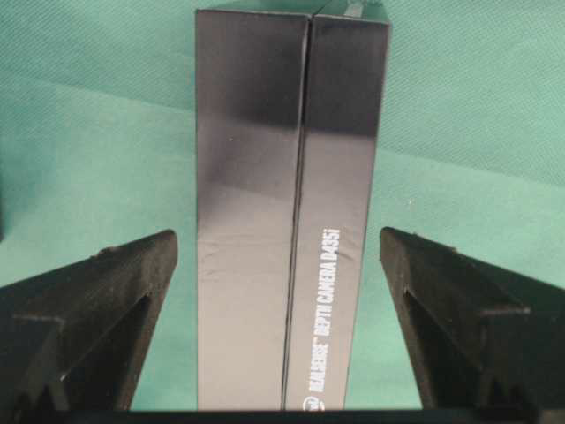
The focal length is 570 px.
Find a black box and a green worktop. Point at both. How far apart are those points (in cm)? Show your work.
Black box: pixel (287, 213), depth ≈ 17.0 cm
Green worktop: pixel (477, 106), depth ≈ 23.8 cm
Offset in the image plane ≈ 9.2 cm
Depth offset = 23.8 − 17.0 = 6.8 cm
Straight-line distance = √(offset in the image plane² + depth offset²) = √(9.2² + 6.8²) = 11.4 cm
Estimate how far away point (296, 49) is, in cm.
15.2
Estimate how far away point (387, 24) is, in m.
0.146
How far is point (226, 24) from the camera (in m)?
0.152
